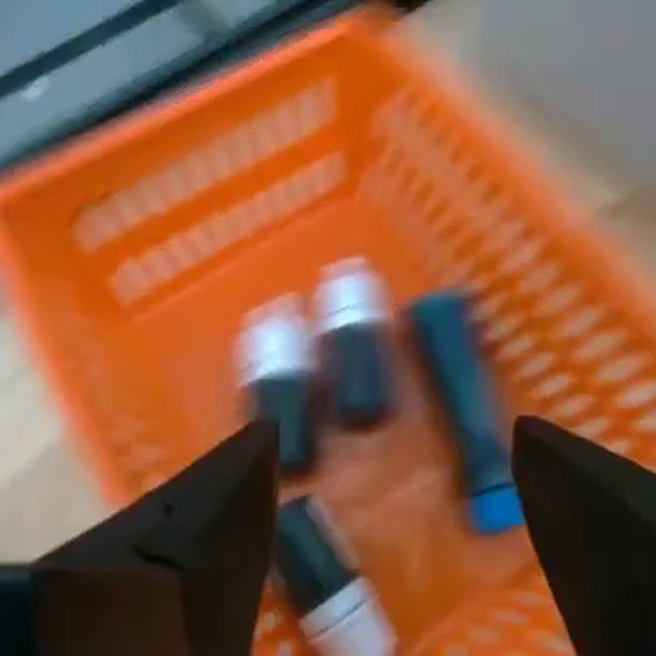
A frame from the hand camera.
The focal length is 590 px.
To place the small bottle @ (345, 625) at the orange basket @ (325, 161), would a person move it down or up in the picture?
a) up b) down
a) up

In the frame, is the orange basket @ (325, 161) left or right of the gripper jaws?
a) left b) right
a) left

